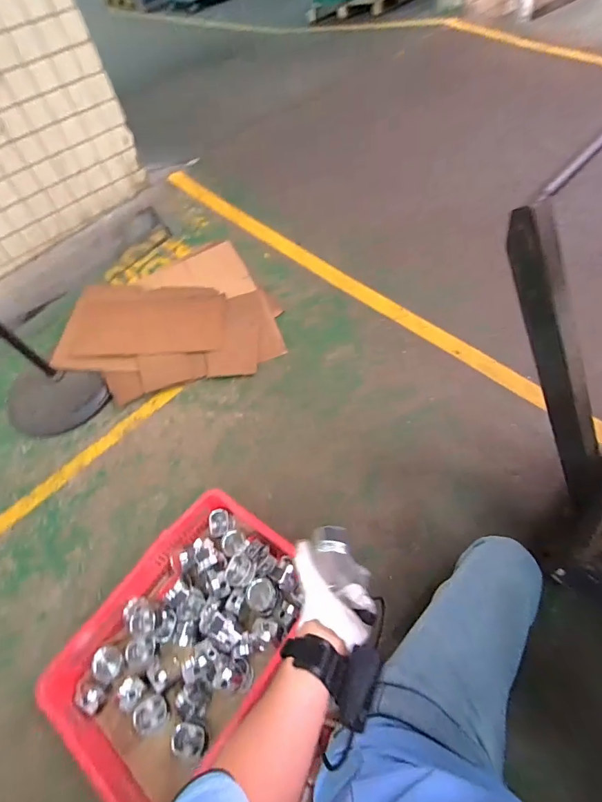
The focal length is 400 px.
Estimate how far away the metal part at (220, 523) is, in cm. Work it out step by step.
Endpoints: (219, 508), (219, 537)
True size ≈ 8.8 cm
Size in pixels = 537 − 508 = 29 px
Depth = focal length × true size ÷ size in pixels = 400 × 8.8 ÷ 29 = 121.4 cm
